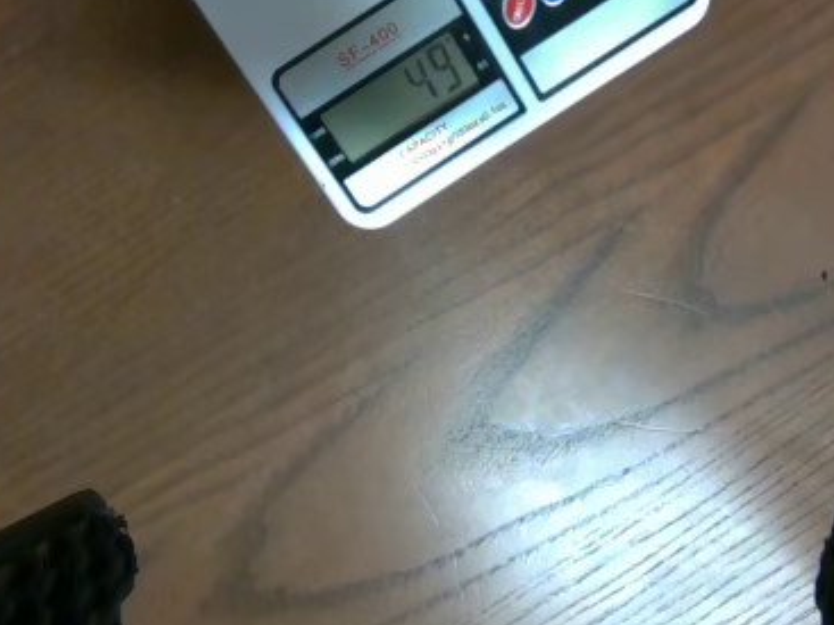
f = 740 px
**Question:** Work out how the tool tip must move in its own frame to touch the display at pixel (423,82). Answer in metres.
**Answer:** left 0.020m, then up 0.025m, then forward 0.183m

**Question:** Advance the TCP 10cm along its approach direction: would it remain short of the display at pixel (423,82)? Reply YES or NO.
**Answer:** YES

